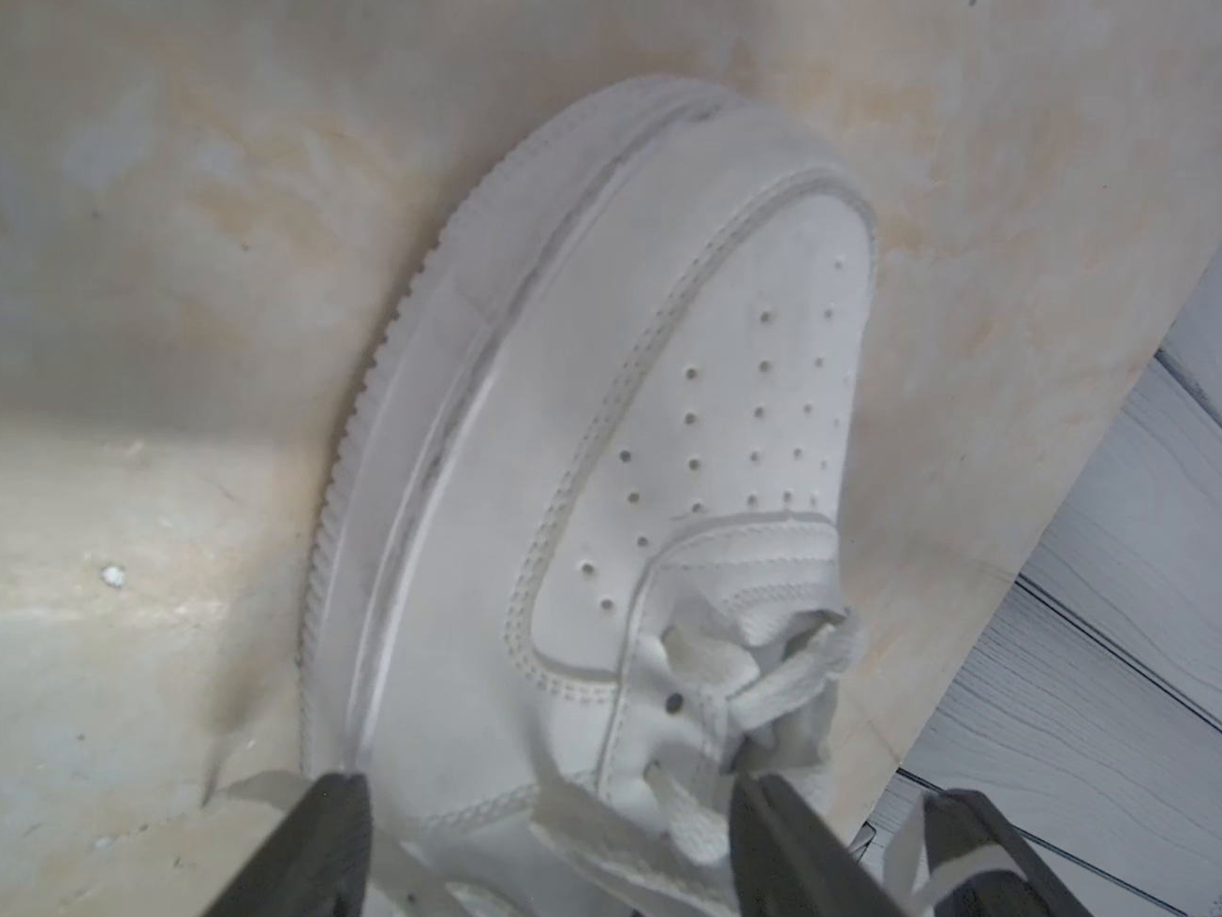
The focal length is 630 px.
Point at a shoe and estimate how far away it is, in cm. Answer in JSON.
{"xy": [577, 642], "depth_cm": 10.5}
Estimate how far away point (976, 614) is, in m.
0.52
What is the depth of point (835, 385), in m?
0.12
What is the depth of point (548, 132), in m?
0.12
